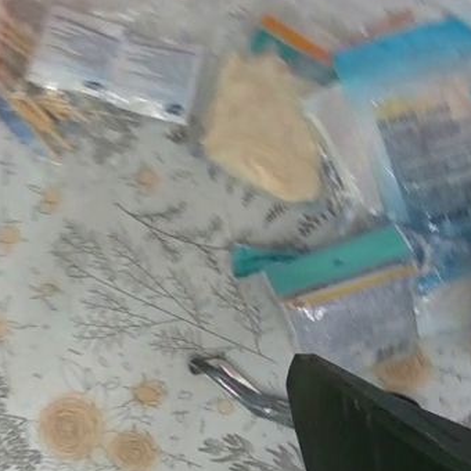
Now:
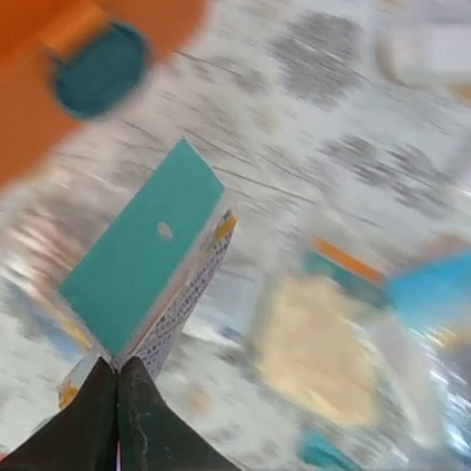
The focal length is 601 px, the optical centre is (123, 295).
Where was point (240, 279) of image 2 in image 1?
[186, 55]
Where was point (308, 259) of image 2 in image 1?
[255, 38]
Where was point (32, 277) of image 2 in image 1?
out of view
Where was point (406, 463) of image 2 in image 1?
[345, 233]
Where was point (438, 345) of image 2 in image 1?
[379, 115]
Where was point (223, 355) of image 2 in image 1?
[170, 134]
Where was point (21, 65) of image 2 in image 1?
out of view
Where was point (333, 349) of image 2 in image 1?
[276, 124]
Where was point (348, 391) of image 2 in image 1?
[290, 164]
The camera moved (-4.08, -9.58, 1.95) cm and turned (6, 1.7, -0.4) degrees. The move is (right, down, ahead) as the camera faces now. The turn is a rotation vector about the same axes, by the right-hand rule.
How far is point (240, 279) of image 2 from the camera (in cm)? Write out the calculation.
In image 1: (186, 55)
Lens distortion: small
Without the rotation = (186, 55) rotated by (-6, -1.7, 0.4) degrees = (168, 126)
Shift in y = 126 − 279 = -153 px
Pixels from centre = 126 − 295 = -169 px
Depth = (focal length × move down − pixels from centre × move ahead) / shift = (601 × (-9.58) − (-169) × 1.95) / (-153) = (-5757.58 − (-329.55)) / (-153) = -5428.03 / (-153) = 35.5 cm
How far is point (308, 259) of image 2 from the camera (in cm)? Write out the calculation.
In image 1: (255, 38)
Lens distortion: small
Without the rotation = (255, 38) rotated by (-6, -1.7, 0.4) degrees = (233, 112)
Shift in y = 112 − 259 = -147 px
Pixels from centre = 112 − 295 = -183 px
Depth = (focal length × move down − pixels from centre × move ahead) / shift = (601 × (-9.58) − (-183) × 1.95) / (-147) = (-5757.58 − (-356.85)) / (-147) = -5400.73 / (-147) = 36.7 cm
